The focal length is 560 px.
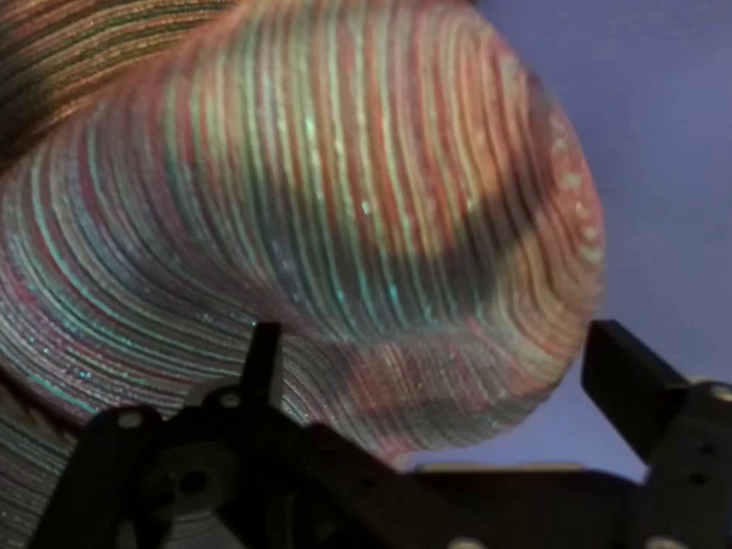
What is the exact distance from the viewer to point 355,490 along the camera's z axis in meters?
0.082

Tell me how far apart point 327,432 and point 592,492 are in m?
0.044

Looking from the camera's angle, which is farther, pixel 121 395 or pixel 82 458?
pixel 121 395

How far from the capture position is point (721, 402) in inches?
4.57

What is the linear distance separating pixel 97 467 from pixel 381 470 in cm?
4.8

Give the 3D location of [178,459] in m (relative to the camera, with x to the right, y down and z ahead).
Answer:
(-0.037, 0.037, 0.109)

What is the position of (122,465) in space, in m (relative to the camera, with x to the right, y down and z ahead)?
(-0.041, 0.032, 0.092)

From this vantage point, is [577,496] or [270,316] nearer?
[577,496]

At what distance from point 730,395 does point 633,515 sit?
5.7 centimetres

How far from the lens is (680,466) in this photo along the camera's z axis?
0.295 ft

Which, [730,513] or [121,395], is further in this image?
[121,395]

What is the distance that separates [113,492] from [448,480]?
0.177 feet

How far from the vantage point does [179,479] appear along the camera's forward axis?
110 millimetres

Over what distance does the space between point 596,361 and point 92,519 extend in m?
0.130

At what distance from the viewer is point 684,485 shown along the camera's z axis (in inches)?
3.34

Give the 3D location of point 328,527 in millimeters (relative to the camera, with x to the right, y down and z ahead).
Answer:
(-6, 38, 83)

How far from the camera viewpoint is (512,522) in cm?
8.5

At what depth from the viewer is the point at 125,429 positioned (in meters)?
0.100

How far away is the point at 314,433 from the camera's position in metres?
0.095

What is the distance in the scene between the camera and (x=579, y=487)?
0.093 m

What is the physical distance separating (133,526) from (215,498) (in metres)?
0.028
